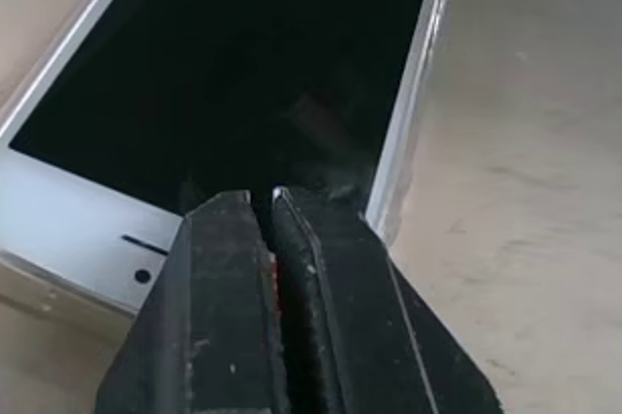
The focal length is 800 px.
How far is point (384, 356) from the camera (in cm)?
6.3
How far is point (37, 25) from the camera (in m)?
0.13
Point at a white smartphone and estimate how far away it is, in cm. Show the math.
Location: (247, 51)
Opposite edges: (59, 41), (404, 163)
Size in pixels = √((404 - 59)² + (163 - 41)²) = 366 px
True size ≈ 5.8 cm
Distance = focal length · true size / size in pixels = 800 · 5.8 / 366 = 12.7 cm
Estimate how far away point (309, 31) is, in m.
0.14
